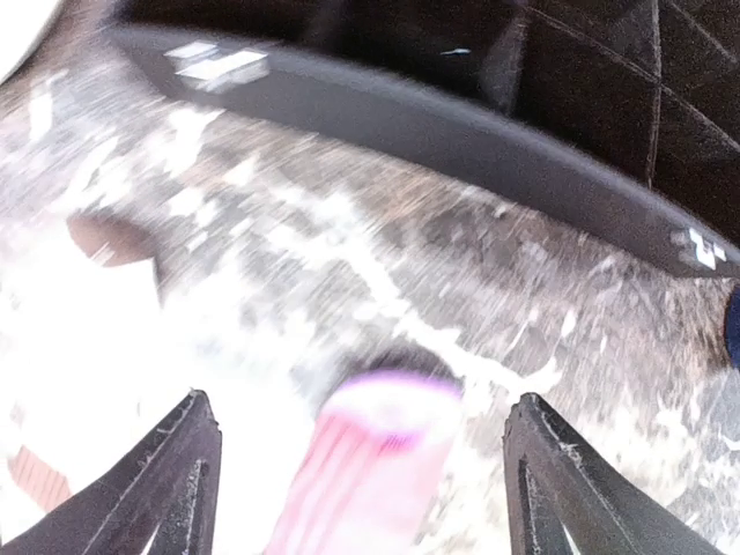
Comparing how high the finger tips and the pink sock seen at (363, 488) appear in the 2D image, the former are higher.
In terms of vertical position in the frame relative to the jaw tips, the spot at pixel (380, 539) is further down.
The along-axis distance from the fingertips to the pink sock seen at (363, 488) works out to 4.4cm.
